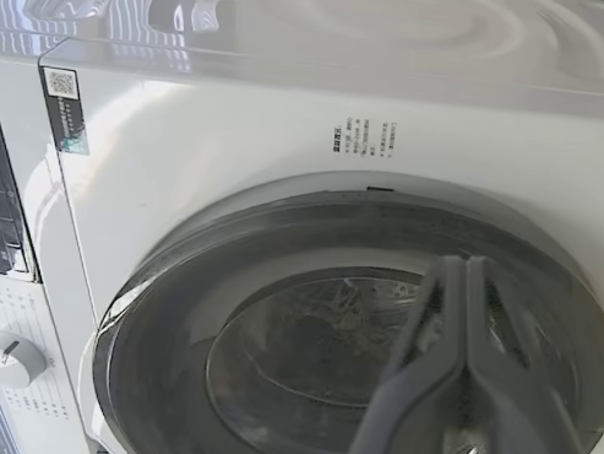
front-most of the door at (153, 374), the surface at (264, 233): surface at (264, 233)
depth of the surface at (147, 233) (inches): 19.4
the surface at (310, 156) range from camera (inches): 17.4
